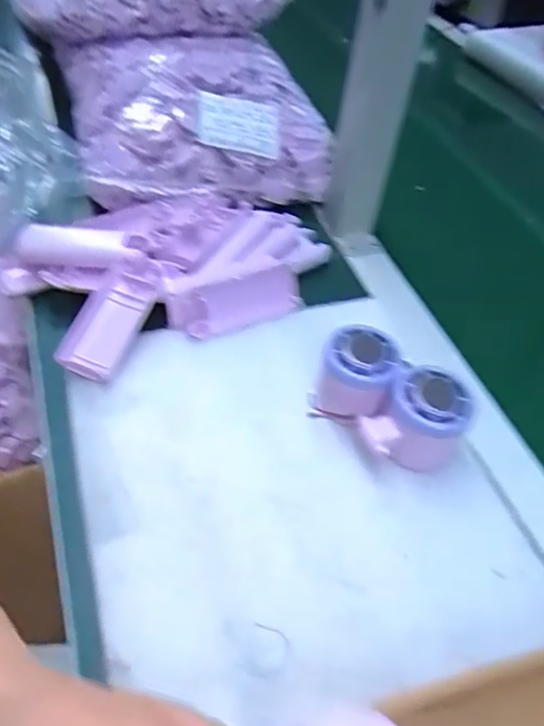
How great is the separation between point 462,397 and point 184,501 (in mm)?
196

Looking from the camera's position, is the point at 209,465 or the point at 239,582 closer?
the point at 239,582

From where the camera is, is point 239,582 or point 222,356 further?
point 222,356

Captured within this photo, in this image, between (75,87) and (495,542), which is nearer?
(495,542)

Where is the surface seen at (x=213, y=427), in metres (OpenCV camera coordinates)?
(-0.043, 0.047, 0.424)

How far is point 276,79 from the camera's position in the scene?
0.593 meters

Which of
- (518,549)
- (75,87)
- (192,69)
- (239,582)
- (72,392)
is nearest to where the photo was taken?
(239,582)

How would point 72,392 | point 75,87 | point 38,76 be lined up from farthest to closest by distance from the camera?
point 38,76
point 75,87
point 72,392

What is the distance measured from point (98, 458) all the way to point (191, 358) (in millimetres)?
111

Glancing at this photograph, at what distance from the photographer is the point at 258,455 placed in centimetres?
40.8

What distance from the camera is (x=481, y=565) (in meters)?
0.375

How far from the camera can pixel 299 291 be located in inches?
20.18

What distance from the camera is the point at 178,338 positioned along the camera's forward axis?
0.472 metres

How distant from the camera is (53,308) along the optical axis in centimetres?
48.4

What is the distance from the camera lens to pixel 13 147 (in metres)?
0.570

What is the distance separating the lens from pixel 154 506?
14.86 inches

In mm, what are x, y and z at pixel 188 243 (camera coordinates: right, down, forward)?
(-75, -106, 519)

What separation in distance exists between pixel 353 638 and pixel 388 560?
0.174 ft

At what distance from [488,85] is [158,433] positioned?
2.391 feet

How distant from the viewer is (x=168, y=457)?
404 millimetres

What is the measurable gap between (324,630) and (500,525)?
0.142 metres

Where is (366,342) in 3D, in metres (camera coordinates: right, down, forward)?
(0.067, -0.014, 0.414)

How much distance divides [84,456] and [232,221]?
0.876 ft
